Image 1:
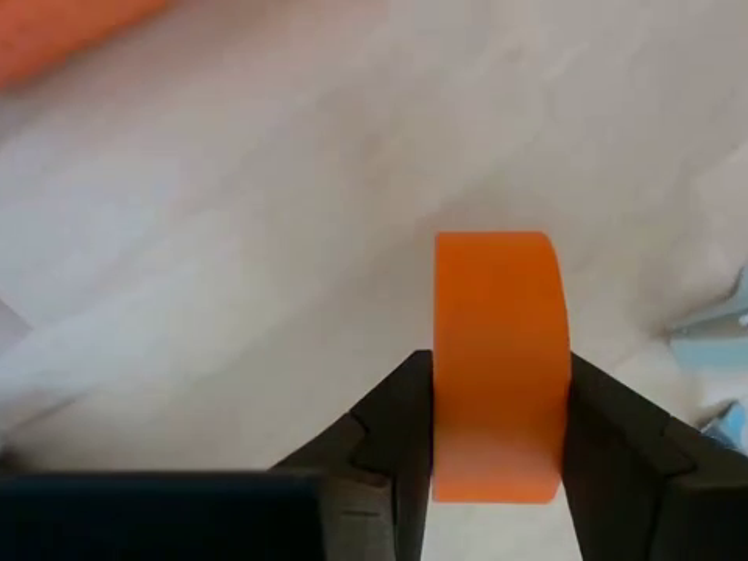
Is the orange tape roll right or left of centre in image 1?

right

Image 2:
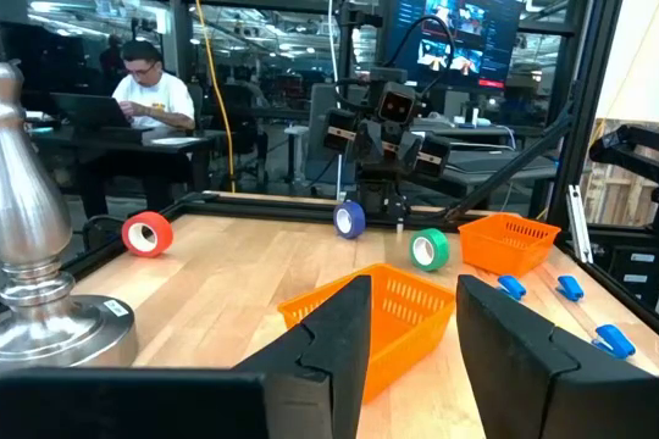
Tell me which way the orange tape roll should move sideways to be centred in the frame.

right

